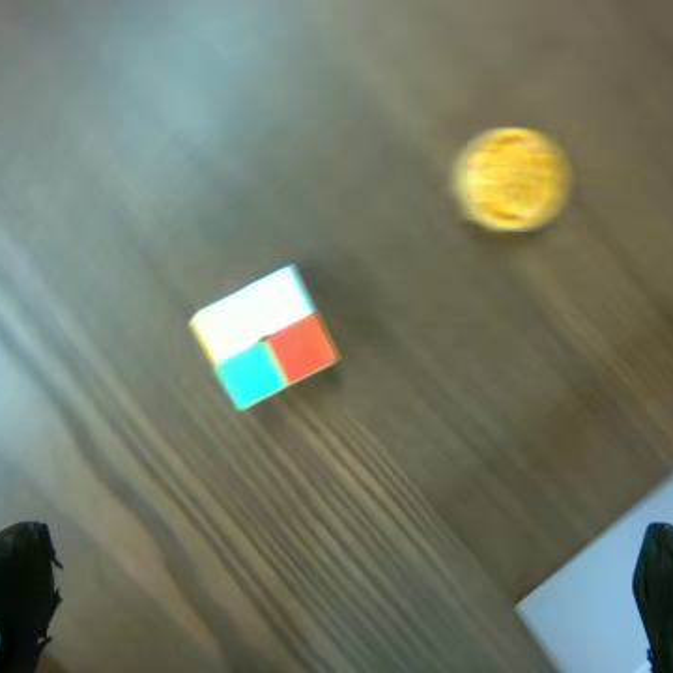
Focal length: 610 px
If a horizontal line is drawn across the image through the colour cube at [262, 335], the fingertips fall below it.
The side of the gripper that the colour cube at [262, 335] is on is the left.
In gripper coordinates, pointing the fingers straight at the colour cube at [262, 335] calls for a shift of 3.8 cm to the left and 4.8 cm down.
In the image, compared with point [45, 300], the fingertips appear lower.
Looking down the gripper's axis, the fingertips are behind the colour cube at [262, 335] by 17.8 cm.
